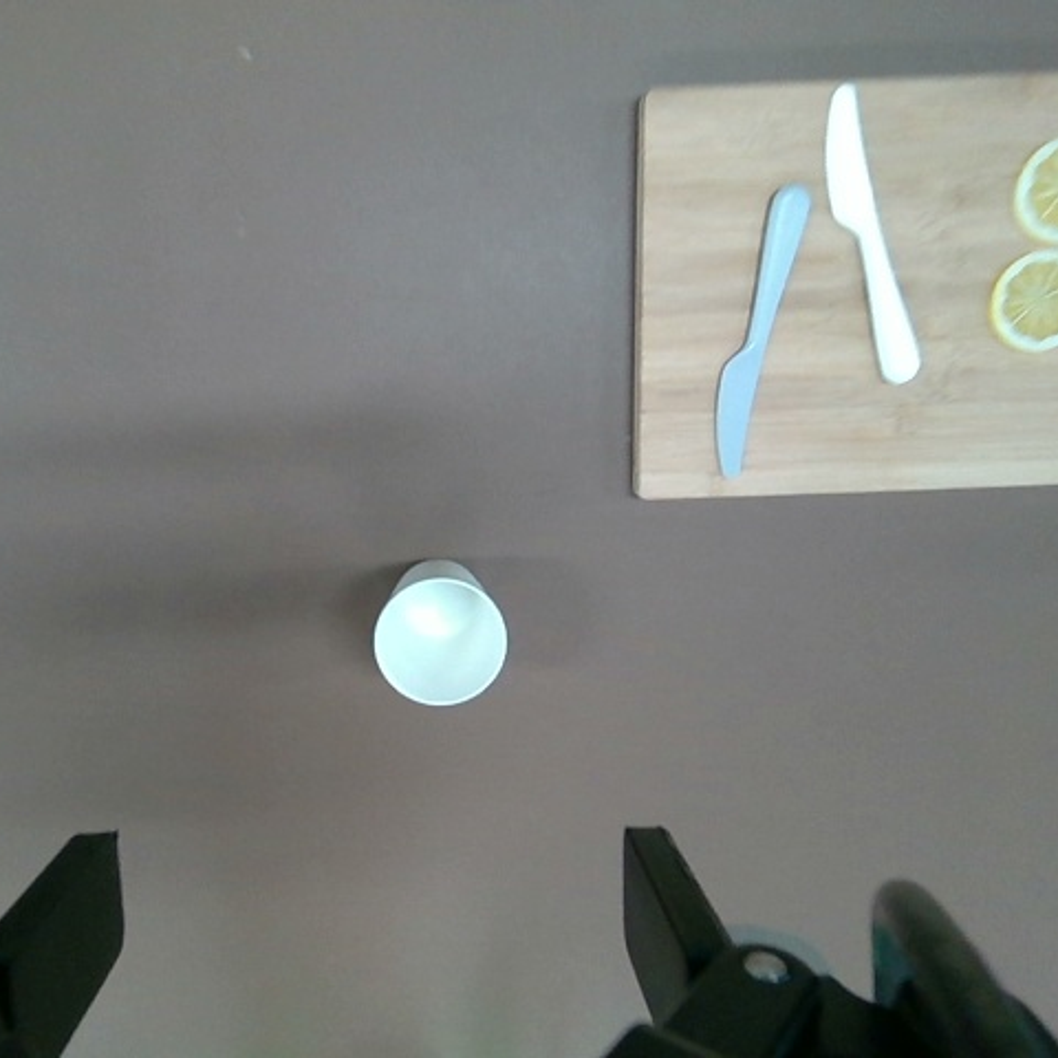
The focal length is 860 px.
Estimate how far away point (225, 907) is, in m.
0.620
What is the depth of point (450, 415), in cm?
54.2
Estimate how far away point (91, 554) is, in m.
0.559
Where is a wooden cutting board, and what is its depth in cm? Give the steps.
Position in the image: (953, 422)
Opposite edges: (873, 80), (888, 490)
Size in the image = √((888 - 873)² + (490 - 80)²) = 410 px
True size ≈ 24.4 cm
Distance = focal length · true size / size in the image = 860 · 24.4 / 410 = 51.2 cm
